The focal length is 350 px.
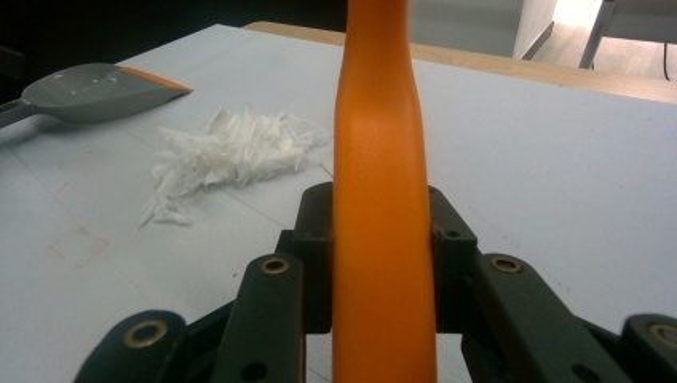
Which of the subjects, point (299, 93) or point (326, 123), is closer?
point (326, 123)

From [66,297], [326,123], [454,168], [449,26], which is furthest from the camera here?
[449,26]

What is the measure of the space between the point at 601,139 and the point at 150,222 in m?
0.370

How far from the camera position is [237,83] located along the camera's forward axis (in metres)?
0.444

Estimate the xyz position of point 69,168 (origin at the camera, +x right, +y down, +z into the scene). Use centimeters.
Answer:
(-26.1, -2.2, 33.5)

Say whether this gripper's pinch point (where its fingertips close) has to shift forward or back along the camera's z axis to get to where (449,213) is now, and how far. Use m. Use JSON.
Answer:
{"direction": "back", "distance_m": 0.026}

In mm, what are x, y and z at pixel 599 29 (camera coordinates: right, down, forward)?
(1025, -634, 1350)

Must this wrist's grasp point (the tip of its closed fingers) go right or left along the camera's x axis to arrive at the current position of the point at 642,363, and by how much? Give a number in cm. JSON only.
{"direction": "right", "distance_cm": 3.9}

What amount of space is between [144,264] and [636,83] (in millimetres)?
511

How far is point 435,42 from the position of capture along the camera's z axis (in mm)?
1708

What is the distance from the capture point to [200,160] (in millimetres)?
278

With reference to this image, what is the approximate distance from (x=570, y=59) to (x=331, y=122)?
1.991m

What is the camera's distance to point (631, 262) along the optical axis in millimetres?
202

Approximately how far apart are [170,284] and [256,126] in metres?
0.148

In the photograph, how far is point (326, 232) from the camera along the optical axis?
0.265 feet

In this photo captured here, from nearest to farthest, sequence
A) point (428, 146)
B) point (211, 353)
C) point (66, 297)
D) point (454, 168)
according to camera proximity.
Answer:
1. point (211, 353)
2. point (66, 297)
3. point (454, 168)
4. point (428, 146)

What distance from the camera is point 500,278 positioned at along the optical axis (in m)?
0.067

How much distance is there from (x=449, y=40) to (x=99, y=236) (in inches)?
69.29

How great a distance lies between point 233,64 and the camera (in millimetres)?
494

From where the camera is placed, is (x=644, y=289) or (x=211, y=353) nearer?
(x=211, y=353)

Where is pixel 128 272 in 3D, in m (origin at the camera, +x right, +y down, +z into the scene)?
(-0.141, 0.054, 0.232)

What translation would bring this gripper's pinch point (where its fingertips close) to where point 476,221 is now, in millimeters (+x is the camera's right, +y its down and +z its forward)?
(85, 14, 123)

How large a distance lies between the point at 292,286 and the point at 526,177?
0.250 metres

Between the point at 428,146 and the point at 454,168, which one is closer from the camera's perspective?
the point at 454,168

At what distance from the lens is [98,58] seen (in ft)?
1.896

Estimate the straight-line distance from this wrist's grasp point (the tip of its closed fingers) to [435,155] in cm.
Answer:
19.8

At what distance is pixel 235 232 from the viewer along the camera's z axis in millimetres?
250
